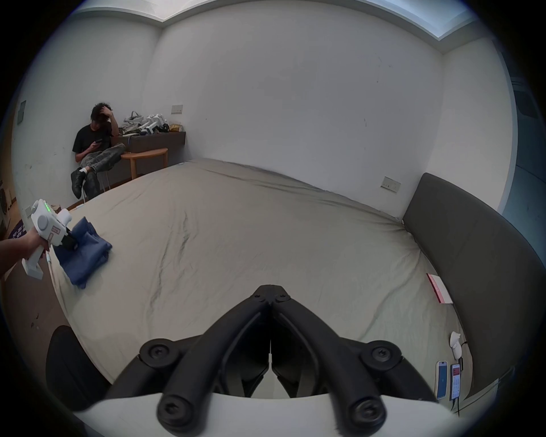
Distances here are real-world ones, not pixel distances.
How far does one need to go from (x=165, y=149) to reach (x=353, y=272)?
5.240 feet

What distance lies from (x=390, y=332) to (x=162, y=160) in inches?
72.00

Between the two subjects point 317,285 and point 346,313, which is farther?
point 317,285

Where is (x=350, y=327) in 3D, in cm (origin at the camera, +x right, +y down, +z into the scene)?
(20.8, 29.0, 33.6)

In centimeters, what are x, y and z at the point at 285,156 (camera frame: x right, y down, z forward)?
(9.9, -51.6, 126.0)

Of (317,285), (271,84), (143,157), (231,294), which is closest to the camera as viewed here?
(231,294)

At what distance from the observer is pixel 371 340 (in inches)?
11.71

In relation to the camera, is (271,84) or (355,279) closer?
(355,279)

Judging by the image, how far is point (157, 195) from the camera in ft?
2.245

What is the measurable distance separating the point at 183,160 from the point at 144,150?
1.765 feet

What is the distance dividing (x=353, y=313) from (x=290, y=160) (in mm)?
1169

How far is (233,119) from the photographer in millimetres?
1214

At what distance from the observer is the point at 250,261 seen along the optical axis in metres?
0.484

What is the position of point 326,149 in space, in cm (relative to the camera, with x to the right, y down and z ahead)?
(41.6, -54.7, 115.0)

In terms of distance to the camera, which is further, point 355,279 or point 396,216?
point 396,216

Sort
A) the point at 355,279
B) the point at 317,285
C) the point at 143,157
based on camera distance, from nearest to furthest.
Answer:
the point at 317,285 → the point at 355,279 → the point at 143,157

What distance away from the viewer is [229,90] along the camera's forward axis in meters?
1.093

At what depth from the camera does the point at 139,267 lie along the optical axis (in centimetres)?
34.4

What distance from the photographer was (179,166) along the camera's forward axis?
43.53 inches

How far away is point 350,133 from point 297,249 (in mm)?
1030

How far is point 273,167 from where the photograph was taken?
4.370ft

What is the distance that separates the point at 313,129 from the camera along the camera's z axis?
1.103 metres

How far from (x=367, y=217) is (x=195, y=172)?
1.264 meters
